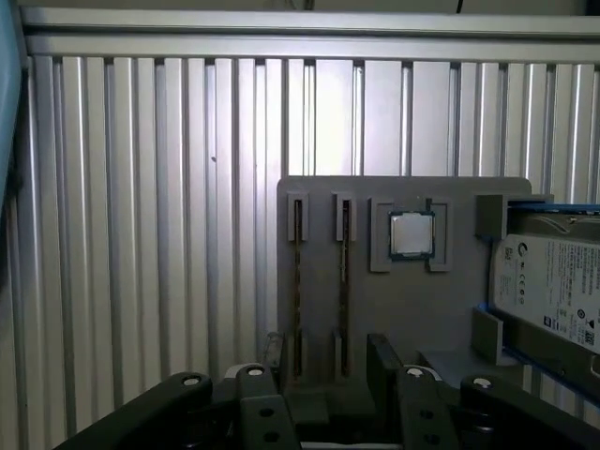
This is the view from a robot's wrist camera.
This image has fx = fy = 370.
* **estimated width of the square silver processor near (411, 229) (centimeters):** 3.4
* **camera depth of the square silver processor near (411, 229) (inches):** 11.2
